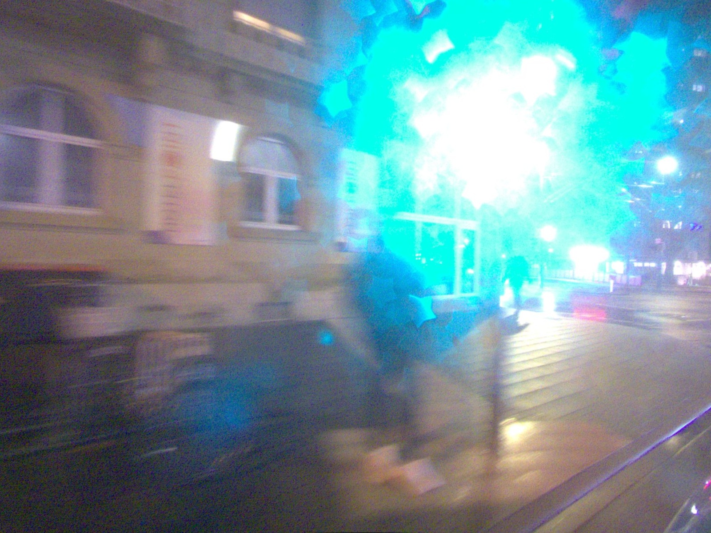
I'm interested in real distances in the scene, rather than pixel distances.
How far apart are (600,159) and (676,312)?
59708mm

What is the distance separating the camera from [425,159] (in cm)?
372

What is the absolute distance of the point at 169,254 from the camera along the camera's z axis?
7524 millimetres

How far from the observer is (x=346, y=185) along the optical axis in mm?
9751

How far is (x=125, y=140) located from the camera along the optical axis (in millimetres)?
7021

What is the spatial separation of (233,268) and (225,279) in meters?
0.23

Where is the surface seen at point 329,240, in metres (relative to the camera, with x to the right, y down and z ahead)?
(-0.56, -0.54, 9.51)

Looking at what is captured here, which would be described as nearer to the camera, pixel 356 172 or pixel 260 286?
pixel 260 286

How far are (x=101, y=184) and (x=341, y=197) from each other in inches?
180

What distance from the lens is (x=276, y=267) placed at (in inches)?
344

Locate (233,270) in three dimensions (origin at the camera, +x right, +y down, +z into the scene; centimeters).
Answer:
(-225, 7, 821)

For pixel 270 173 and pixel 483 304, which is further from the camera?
pixel 483 304

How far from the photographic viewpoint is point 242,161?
826cm

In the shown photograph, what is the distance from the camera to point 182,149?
25.0 ft

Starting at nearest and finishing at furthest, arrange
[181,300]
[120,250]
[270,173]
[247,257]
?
[120,250]
[181,300]
[247,257]
[270,173]

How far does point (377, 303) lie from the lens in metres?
10.4

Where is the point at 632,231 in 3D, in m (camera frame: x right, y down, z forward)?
(42.24, -5.17, 66.25)

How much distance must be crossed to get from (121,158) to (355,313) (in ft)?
17.8

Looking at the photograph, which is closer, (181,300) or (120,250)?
(120,250)

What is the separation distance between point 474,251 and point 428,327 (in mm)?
5244

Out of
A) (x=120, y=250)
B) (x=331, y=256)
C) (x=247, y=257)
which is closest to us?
(x=120, y=250)

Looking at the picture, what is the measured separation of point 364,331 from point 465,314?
12.9ft

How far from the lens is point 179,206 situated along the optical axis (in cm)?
759
